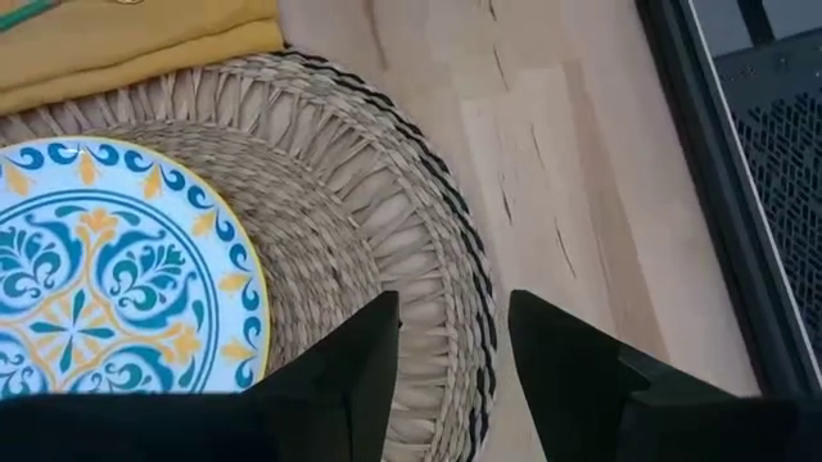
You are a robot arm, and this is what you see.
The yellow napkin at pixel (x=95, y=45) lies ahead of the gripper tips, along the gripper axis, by 162 millimeters.
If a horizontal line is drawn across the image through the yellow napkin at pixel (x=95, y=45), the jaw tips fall below it.
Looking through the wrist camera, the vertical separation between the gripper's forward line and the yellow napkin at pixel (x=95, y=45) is 74 millimeters up.
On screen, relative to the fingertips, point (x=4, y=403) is lower.
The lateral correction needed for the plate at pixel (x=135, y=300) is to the left.
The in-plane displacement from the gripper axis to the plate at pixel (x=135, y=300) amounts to 160 millimeters to the left and 55 millimeters down.
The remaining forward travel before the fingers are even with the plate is 97 millimeters.
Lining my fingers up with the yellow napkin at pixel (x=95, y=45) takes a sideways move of 194 millimeters to the left.
